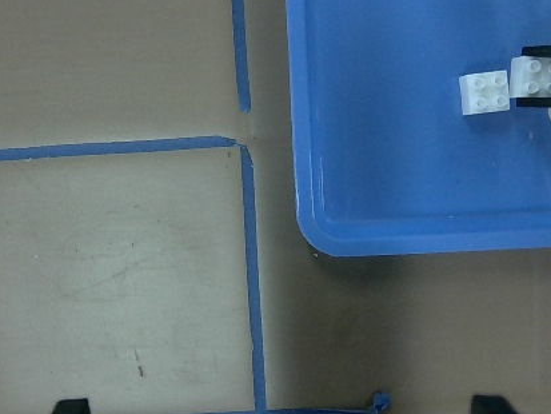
What is the distance between the camera and the spot at (215, 218)? Answer in a sentence.
=> From the lens, the spot at (215, 218) is about 0.528 m away.
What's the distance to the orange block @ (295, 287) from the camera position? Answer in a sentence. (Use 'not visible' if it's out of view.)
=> not visible
Tell me the distance from the viewpoint to the tray @ (407, 194). Answer in a sentence. (Use 'not visible' if it's out of view.)
=> The tray @ (407, 194) lies at roughly 0.530 m from the camera.
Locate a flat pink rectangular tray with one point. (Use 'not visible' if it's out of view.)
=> not visible
